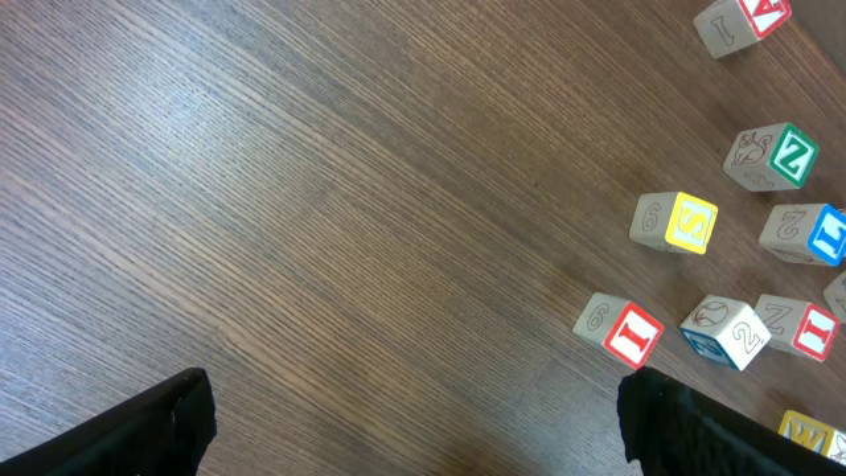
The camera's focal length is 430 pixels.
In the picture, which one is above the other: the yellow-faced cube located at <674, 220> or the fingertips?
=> the yellow-faced cube located at <674, 220>
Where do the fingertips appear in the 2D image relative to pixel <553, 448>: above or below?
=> above
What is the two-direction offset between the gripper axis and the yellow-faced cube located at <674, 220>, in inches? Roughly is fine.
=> 6 in to the right, then 1 in down
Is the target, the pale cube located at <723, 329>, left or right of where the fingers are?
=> right
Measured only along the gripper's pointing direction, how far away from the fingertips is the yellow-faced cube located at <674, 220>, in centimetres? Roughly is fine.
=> 15 cm
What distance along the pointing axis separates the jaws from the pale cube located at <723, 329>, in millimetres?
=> 133 mm
